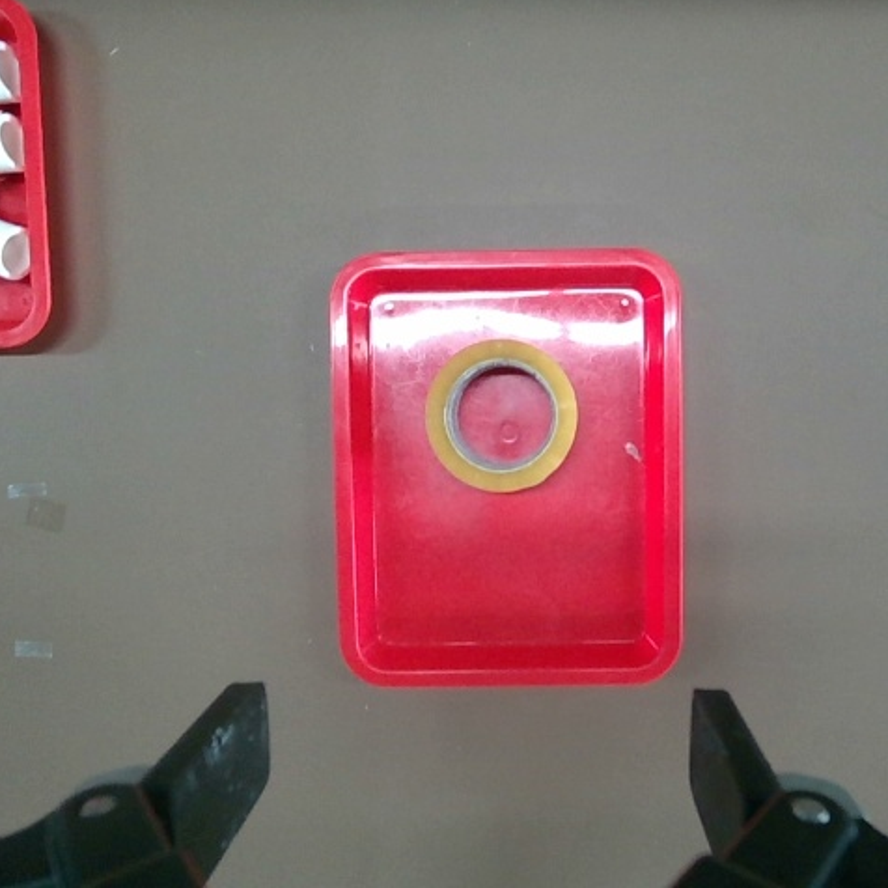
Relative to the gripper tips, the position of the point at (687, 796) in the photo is lower.
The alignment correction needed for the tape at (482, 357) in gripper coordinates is 2.6 cm to the left and 8.0 cm up.
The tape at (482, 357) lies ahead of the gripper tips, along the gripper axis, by 40.4 cm.
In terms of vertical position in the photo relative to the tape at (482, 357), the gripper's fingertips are further down.
